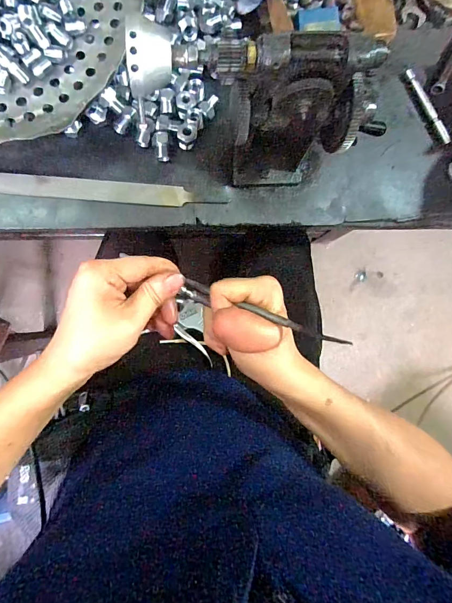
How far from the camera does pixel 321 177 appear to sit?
1.442 ft

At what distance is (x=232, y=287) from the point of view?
0.905ft

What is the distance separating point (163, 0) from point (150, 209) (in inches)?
9.50

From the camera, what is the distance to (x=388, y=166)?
0.45 metres

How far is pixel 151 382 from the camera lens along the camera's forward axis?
496 millimetres

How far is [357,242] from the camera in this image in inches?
41.58

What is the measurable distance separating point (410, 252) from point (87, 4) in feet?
3.37

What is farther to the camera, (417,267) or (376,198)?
(417,267)

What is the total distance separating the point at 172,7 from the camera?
1.264ft

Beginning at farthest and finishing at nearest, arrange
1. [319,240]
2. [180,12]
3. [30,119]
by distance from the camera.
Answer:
1. [319,240]
2. [180,12]
3. [30,119]

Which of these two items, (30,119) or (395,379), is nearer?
(30,119)

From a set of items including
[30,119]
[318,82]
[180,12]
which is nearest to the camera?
[318,82]

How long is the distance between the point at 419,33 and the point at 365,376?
84.3 cm

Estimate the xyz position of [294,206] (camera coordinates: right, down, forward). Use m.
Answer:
(0.083, -0.118, 0.437)

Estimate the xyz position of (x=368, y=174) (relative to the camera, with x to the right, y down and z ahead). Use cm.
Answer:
(17.9, -16.2, 45.0)

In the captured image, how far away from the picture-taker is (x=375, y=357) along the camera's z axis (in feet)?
3.53

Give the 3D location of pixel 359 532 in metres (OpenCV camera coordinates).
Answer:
(0.125, 0.215, 0.368)

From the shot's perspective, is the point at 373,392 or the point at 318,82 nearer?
the point at 318,82

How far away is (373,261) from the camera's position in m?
1.08

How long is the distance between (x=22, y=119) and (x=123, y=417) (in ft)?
1.20

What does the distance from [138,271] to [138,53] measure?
151 millimetres

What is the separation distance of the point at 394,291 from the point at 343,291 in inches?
6.03

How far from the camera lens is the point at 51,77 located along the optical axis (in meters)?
0.34
